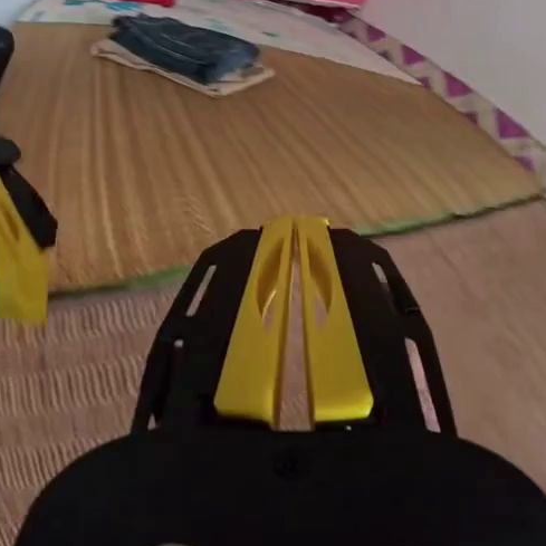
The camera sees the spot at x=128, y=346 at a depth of 37.1 cm.
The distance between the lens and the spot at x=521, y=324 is 66.4 cm.
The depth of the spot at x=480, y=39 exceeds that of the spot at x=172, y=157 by 125.7 cm.
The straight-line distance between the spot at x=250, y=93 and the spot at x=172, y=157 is 50.4 cm.
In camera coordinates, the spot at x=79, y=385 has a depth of 32.1 cm.
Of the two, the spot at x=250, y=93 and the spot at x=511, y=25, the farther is the spot at x=511, y=25.
